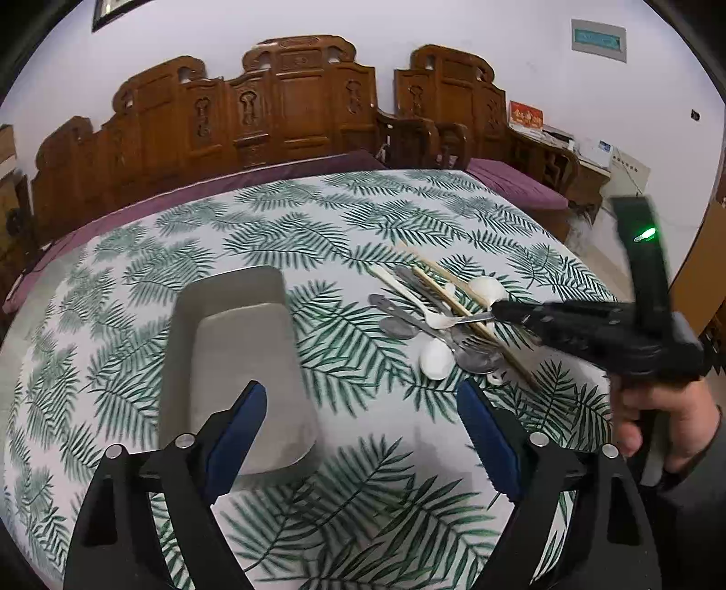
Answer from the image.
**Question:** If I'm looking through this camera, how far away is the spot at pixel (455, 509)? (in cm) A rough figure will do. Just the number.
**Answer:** 17

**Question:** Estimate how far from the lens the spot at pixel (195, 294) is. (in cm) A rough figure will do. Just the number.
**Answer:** 27

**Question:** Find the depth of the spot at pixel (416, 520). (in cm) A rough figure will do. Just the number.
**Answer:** 16

